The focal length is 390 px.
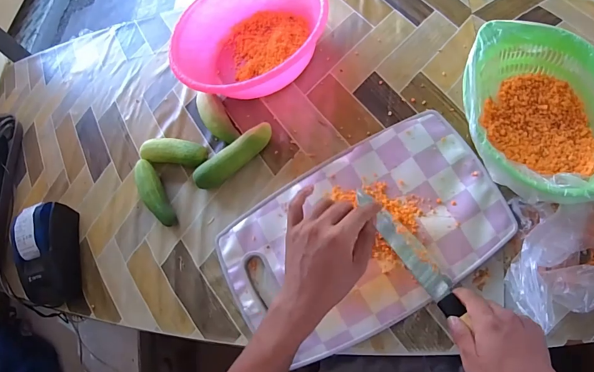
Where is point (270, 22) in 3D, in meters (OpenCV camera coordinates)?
(-0.052, -0.281, 0.624)

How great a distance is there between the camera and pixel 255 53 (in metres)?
0.60

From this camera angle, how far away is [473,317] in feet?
1.06

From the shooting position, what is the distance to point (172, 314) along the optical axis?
1.684 ft

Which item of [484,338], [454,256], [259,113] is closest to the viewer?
[484,338]

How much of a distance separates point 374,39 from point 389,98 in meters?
0.11

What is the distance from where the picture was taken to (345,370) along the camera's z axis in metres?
0.50

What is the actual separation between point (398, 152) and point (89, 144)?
562mm

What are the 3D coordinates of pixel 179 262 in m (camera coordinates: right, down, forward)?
(-0.173, 0.108, 0.534)

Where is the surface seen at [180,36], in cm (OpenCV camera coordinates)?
(-19.5, -23.9, 57.1)

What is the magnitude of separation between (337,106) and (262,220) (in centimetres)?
19.6

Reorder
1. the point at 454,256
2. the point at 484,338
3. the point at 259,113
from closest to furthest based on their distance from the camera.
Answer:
the point at 484,338, the point at 454,256, the point at 259,113

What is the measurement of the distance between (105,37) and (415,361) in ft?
2.90

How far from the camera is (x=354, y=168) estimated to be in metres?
0.50

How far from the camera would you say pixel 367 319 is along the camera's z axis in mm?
434

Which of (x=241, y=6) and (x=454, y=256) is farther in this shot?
(x=241, y=6)

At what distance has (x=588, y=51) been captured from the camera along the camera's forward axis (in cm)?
36.1

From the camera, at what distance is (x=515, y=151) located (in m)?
0.43

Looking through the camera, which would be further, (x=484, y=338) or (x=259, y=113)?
(x=259, y=113)

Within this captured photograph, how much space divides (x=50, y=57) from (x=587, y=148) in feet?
3.69

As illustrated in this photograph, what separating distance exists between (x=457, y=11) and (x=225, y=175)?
1.503ft

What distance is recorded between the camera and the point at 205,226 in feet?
1.77
